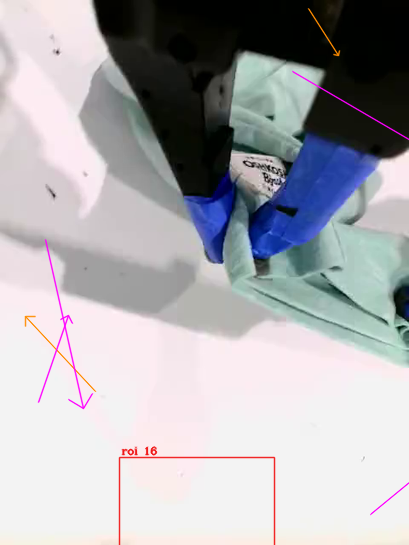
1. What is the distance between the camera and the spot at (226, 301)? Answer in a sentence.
The camera's distance to the spot at (226, 301) comes out to 155 millimetres.
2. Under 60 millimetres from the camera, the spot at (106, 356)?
No.
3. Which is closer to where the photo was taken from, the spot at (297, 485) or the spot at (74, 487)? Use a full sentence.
From the camera's viewpoint, the closer of the spot at (297, 485) and the spot at (74, 487) is the spot at (74, 487).
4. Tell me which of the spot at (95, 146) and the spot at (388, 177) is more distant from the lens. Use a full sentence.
Of the two, the spot at (95, 146) and the spot at (388, 177), the farther is the spot at (388, 177).
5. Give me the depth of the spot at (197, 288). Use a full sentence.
From where the picture was taken, the spot at (197, 288) is about 152 millimetres away.
